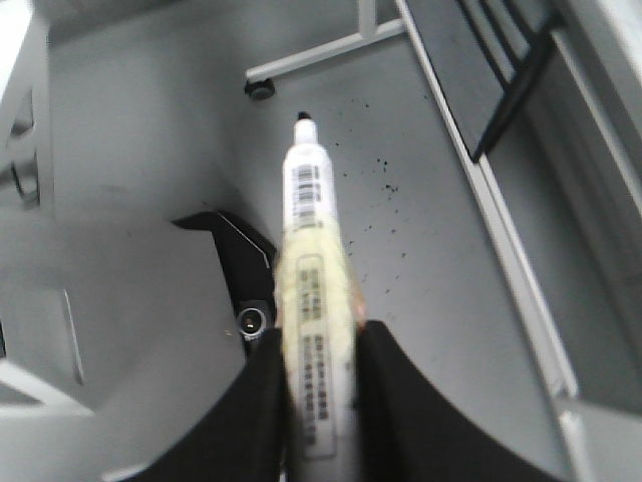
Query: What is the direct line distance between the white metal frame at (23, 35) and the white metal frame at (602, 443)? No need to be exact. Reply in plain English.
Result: The white metal frame at (602, 443) lies at a distance from the white metal frame at (23, 35) of about 26 inches.
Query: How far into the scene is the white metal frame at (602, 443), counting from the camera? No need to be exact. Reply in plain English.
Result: The range from the camera to the white metal frame at (602, 443) is 20 inches.
